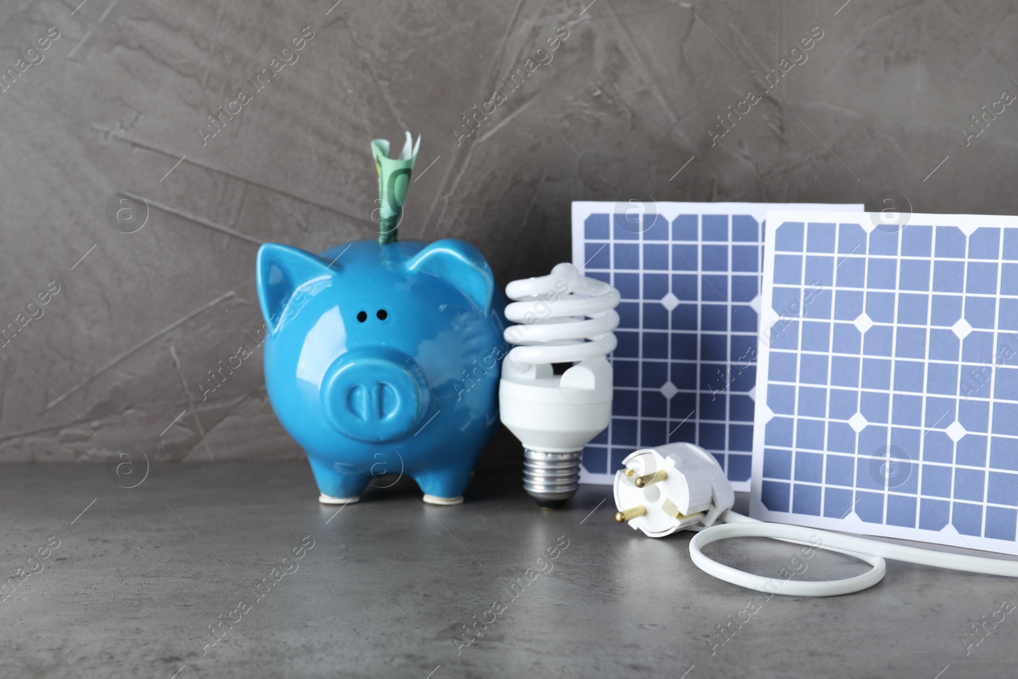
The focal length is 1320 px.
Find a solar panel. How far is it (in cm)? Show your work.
Pixel: (678, 326)
Edges: (676, 203), (680, 440)
Span in pixels = √((680 - 676)² + (440 - 203)²) = 237 px
Real span ≈ 12.8 cm
Distance from the camera = focal length · real span / span in pixels = 1320 · 12.8 / 237 = 71.3 cm
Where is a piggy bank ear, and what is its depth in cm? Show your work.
Pixel: (457, 269)
Edges: (422, 249), (494, 291)
Span in pixels = √((494 - 422)² + (291 - 249)²) = 83 px
Real span ≈ 4.2 cm
Distance from the camera = focal length · real span / span in pixels = 1320 · 4.2 / 83 = 66.8 cm
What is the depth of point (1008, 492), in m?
0.619
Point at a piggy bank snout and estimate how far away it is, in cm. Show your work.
Pixel: (375, 394)
Edges: (323, 386), (427, 401)
Span in pixels = √((427 - 323)² + (401 - 386)²) = 105 px
Real span ≈ 5.2 cm
Distance from the camera = focal length · real span / span in pixels = 1320 · 5.2 / 105 = 65.4 cm
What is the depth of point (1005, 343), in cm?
62.3
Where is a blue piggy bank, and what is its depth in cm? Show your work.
Pixel: (384, 361)
Edges: (329, 249), (453, 504)
Span in pixels = √((453 - 329)² + (504 - 249)²) = 284 px
Real span ≈ 14.2 cm
Distance from the camera = focal length · real span / span in pixels = 1320 · 14.2 / 284 = 66.0 cm
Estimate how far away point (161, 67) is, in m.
0.755
